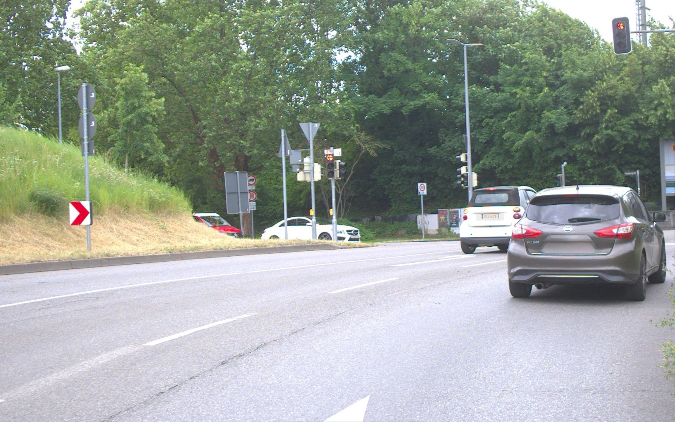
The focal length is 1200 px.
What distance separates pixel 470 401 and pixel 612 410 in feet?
3.33

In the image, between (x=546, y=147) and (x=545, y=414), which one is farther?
(x=546, y=147)

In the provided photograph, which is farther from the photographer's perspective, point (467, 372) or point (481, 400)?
point (467, 372)

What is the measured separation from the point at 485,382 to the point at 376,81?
193 ft

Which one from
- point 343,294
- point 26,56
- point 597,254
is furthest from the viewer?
point 26,56

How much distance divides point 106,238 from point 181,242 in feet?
9.49

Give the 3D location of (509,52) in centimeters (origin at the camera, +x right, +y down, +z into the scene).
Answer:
(913, -804, 6319)

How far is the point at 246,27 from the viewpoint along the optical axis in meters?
63.7

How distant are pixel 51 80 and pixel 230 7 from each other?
16926 millimetres

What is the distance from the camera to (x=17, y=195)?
2763 centimetres

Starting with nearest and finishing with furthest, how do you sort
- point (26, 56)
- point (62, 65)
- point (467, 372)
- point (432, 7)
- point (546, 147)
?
point (467, 372) → point (26, 56) → point (62, 65) → point (546, 147) → point (432, 7)

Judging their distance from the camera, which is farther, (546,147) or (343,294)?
(546,147)

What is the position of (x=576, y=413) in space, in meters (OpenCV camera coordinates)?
(1.69, 1.44, 8.45)

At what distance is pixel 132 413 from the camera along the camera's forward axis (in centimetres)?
821

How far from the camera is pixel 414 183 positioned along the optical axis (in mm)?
69294

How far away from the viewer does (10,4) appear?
5034cm

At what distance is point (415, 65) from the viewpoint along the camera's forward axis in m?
64.3

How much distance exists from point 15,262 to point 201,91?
45.2 meters

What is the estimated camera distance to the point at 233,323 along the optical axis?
13.5 m

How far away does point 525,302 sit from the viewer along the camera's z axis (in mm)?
15899

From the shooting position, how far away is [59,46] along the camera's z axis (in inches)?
2220

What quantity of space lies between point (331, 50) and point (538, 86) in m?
11.1

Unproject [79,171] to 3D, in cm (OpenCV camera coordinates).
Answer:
(-668, -90, 3140)
